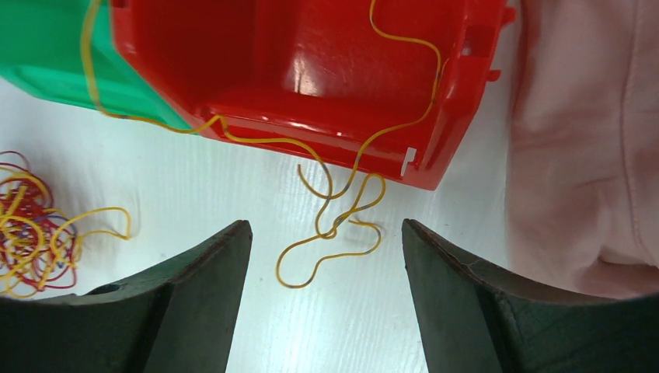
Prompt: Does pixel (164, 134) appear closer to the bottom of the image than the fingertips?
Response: No

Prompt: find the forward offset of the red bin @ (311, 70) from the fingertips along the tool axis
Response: About 0.075m

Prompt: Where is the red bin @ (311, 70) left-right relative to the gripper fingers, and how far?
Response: 0.007m to the left

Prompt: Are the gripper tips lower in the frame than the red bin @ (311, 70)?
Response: Yes

